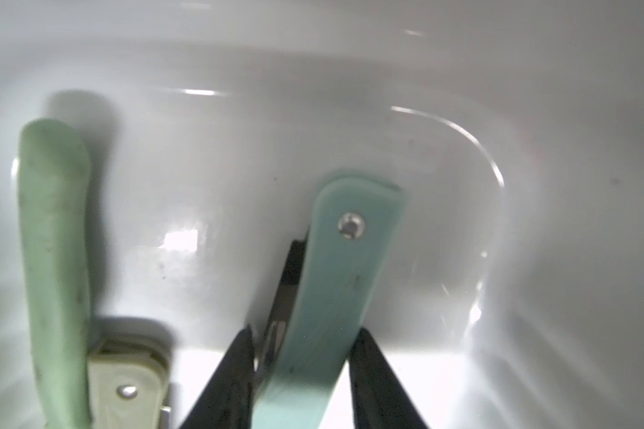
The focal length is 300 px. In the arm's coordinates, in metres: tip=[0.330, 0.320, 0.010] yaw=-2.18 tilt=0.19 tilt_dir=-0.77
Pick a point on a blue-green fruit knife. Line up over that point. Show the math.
Blue-green fruit knife: pixel (332, 281)
Spot straight below the gripper: (308, 345)
Offset right in the picture: about 0.006 m
Offset up in the picture: about 0.028 m
Picture right, in the arm's axes = (cos(yaw), sin(yaw)) = (cos(-2.18), sin(-2.18)) = (-0.572, -0.820)
Picture up, in the arm's axes = (-sin(yaw), cos(yaw)) = (0.820, -0.572)
Move = offset right * picture right + offset up * picture up = 0.006 * (-0.572, -0.820) + 0.028 * (0.820, -0.572) = (0.020, -0.021) m
Target = tip + move = (0.330, 0.320) + (0.020, -0.021) = (0.350, 0.299) m
Length of the move = sqrt(0.020^2 + (-0.021)^2) = 0.029 m
Already lined up (within 0.02 m)? 0.029 >= 0.02, so no
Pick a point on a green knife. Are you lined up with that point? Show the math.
Green knife: pixel (54, 257)
Spot straight below the gripper: (308, 345)
Offset right in the picture: about -0.060 m
Offset up in the picture: about 0.036 m
Picture right, in the arm's axes = (cos(yaw), sin(yaw)) = (cos(-2.18), sin(-2.18)) = (-0.572, -0.820)
Picture up, in the arm's axes = (-sin(yaw), cos(yaw)) = (0.820, -0.572)
Move = offset right * picture right + offset up * picture up = -0.060 * (-0.572, -0.820) + 0.036 * (0.820, -0.572) = (0.064, 0.029) m
Target = tip + move = (0.330, 0.320) + (0.064, 0.029) = (0.394, 0.349) m
Length of the move = sqrt(0.064^2 + 0.029^2) = 0.070 m
Lined up (within 0.02 m)? 0.070 >= 0.02, so no
